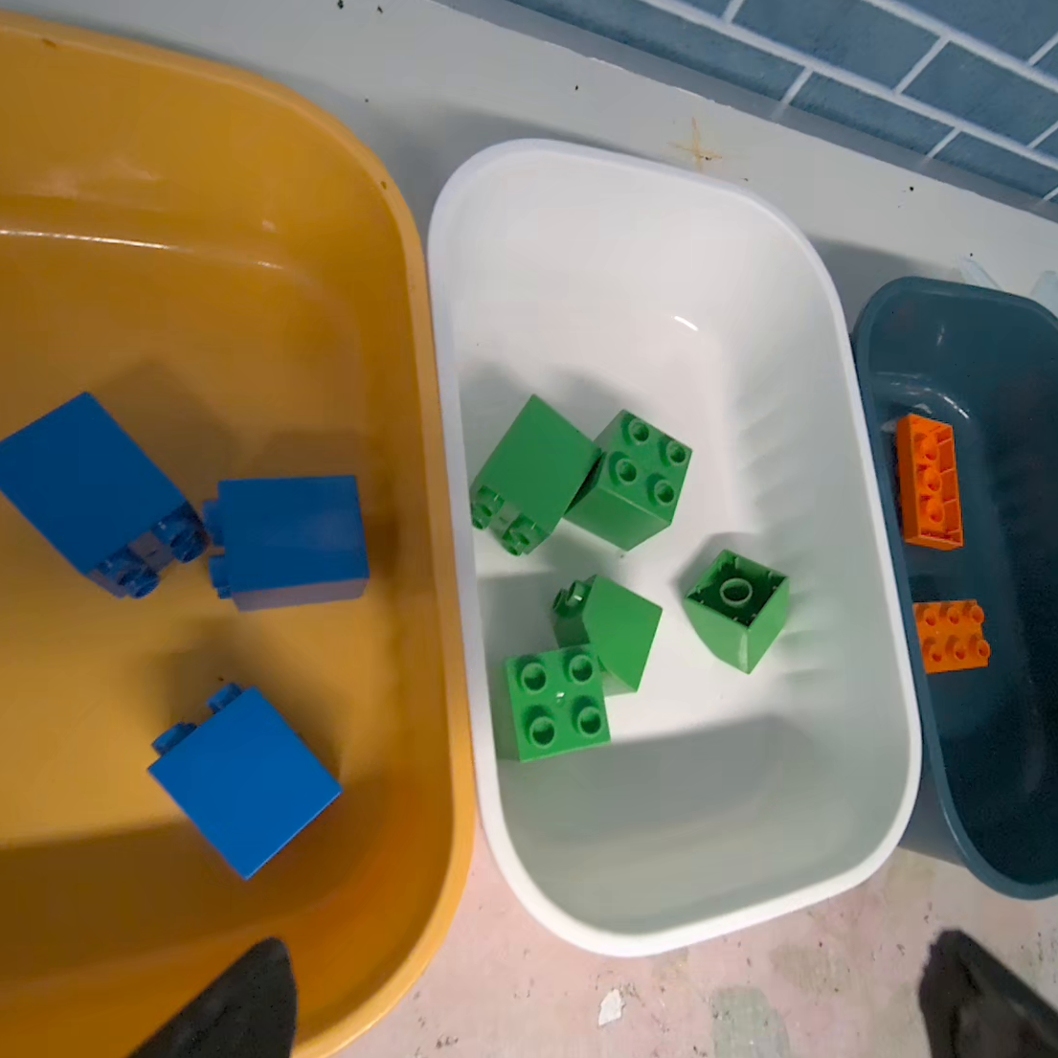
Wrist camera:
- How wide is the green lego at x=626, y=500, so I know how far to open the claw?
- 3.2 centimeters
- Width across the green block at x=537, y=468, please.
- 3.1 centimeters
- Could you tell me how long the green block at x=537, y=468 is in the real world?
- 4.6 centimeters
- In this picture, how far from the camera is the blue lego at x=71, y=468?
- 17.5 centimeters
